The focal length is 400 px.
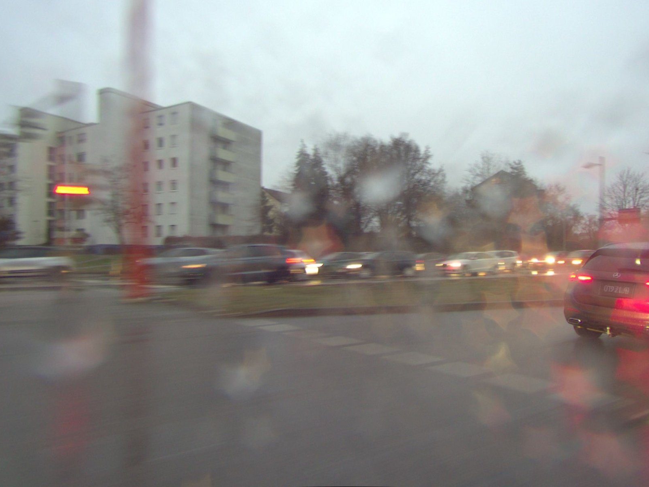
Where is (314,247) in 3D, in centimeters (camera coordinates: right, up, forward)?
(-101, -39, 3998)

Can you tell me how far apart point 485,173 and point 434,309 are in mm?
45046

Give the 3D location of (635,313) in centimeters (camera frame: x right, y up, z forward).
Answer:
(382, -83, 468)

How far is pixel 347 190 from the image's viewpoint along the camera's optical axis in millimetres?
38994

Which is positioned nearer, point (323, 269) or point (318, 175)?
point (323, 269)

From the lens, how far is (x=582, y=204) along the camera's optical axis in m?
5.25

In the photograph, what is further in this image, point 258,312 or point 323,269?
point 323,269

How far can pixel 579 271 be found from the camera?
17.3ft

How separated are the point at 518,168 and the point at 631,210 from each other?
1564 cm

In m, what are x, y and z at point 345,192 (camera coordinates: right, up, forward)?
(2.13, 4.89, 39.77)

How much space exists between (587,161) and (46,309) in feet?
81.7

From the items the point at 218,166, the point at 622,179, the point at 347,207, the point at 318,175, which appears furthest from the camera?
the point at 218,166

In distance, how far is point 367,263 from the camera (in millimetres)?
20220

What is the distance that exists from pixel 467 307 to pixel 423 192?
113 feet

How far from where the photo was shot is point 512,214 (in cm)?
5933

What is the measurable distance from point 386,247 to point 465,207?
933 centimetres

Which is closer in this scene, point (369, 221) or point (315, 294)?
point (315, 294)

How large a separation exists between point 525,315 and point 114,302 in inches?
361

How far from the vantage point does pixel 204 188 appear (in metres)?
52.8

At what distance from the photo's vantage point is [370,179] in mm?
43555

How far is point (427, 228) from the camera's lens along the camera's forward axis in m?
44.6

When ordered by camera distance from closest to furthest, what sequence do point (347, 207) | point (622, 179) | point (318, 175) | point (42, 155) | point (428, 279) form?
point (622, 179)
point (428, 279)
point (318, 175)
point (347, 207)
point (42, 155)

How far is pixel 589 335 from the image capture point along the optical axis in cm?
501
